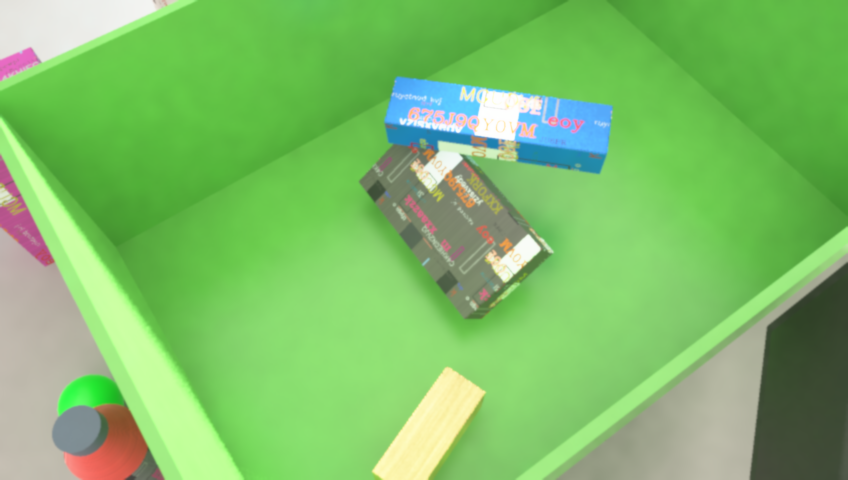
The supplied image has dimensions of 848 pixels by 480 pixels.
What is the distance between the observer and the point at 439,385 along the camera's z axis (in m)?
0.540

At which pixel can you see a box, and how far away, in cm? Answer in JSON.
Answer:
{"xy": [456, 225], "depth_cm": 59.7}

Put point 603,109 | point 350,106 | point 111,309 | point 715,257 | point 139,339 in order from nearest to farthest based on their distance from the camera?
point 111,309
point 139,339
point 603,109
point 715,257
point 350,106

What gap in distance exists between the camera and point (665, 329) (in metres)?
0.612

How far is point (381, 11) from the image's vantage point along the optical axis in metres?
0.620

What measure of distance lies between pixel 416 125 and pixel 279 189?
0.174 meters

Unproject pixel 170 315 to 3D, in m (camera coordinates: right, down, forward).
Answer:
(-0.224, 0.067, 0.617)

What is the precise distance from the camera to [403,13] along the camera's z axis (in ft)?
2.100

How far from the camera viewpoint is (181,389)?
516mm

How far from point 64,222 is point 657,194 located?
51.2 cm

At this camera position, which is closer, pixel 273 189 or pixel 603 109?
pixel 603 109

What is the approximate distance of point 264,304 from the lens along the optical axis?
62.2 cm

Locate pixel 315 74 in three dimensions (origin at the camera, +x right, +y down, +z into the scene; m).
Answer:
(-0.098, -0.150, 0.631)

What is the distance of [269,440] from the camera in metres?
0.568

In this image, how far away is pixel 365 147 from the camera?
0.700 metres

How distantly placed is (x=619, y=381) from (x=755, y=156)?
0.927ft

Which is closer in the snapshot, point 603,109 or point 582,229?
point 603,109

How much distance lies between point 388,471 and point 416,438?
1.23 inches
